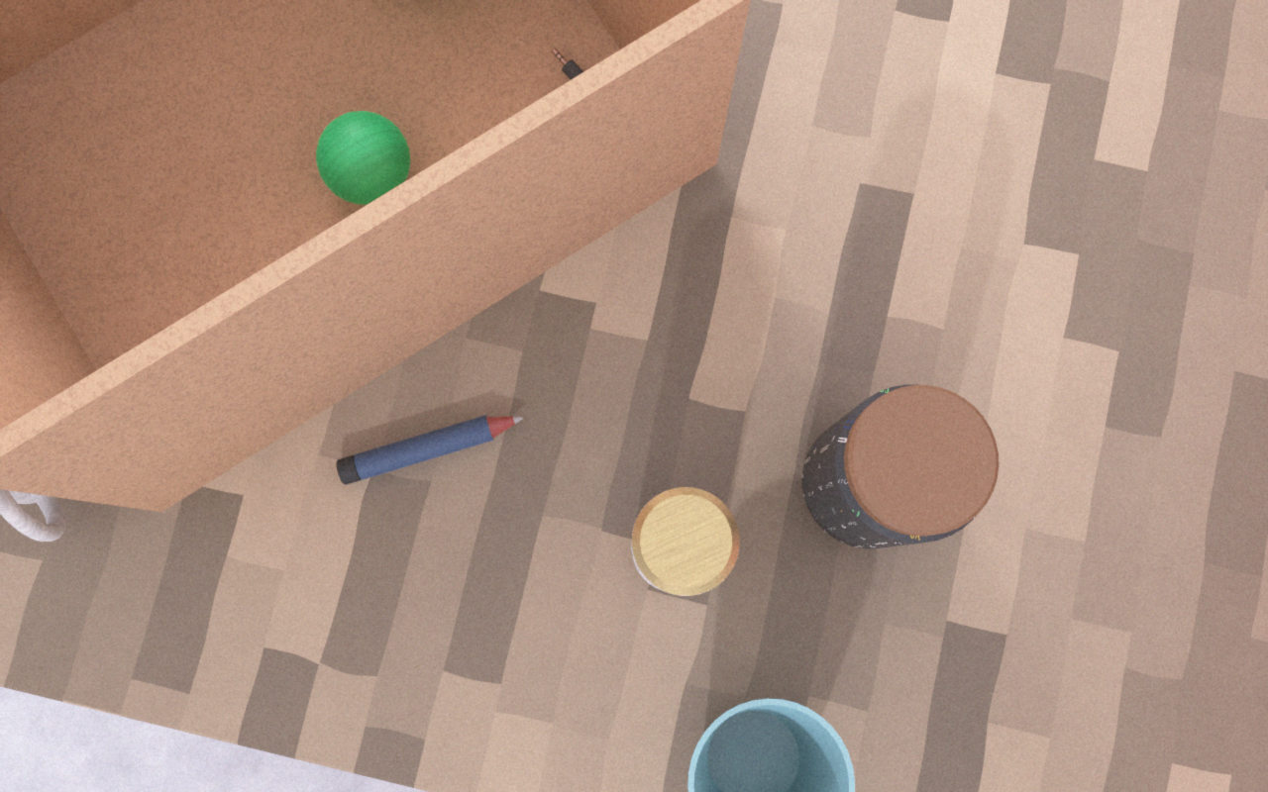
Between the can seen at (685, 542) and the jar seen at (901, 468), the distance is 0.111 m.
Measured in 3D, the distance from the ball seen at (362, 156) to the marker seen at (422, 447) is 0.173 m.
The estimated depth of the can seen at (685, 542) from the camera is 0.583 m.
Of the jar seen at (901, 468) and the ball seen at (362, 156), the one nearer the lens is the jar.
Between the spot at pixel (646, 552) and the marker seen at (422, 447), the one more in the foreground is the spot at pixel (646, 552).
The photo places the spot at pixel (68, 283) at a depth of 0.736 m.
The distance between the lens and the spot at pixel (1144, 505) is 0.720 m.
The depth gap between the spot at pixel (974, 472) and the farther spot at pixel (740, 168) is 0.174 m.
